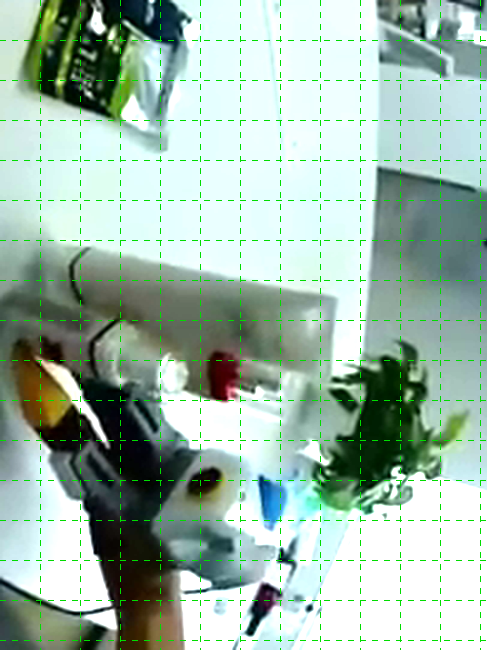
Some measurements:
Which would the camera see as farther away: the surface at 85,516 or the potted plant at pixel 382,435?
the potted plant at pixel 382,435
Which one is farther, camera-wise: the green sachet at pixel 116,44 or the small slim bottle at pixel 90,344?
the green sachet
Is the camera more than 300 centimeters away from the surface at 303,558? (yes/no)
no
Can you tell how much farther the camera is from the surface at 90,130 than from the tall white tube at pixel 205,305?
roughly 5.0 centimeters
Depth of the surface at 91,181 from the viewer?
roughly 32.7 centimeters
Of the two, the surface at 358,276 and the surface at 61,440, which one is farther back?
the surface at 358,276
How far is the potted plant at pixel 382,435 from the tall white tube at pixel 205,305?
roughly 85.8 centimeters
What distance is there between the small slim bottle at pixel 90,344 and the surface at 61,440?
roughly 7.2 centimeters
